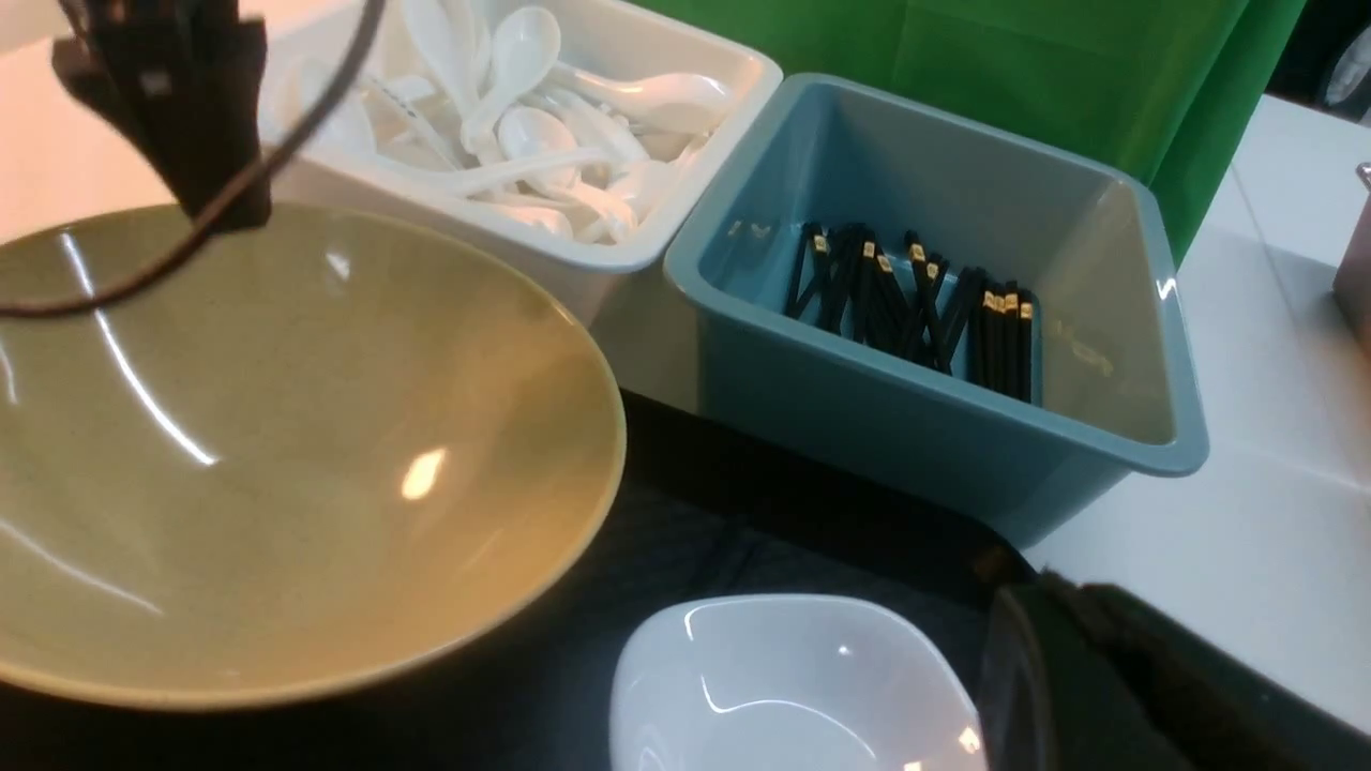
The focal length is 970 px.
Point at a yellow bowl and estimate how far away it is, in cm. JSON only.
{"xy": [312, 440], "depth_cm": 38.5}
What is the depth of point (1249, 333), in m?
0.659
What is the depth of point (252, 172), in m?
0.277
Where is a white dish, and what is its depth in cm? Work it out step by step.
Location: (768, 681)
Endpoints: (614, 683), (959, 683)
Apparent size = 959 − 614 = 345 px
True size ≈ 11.8 cm
Depth = focal length × true size ÷ apparent size = 970 × 11.8 ÷ 345 = 33.2 cm
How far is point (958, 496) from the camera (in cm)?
43.2
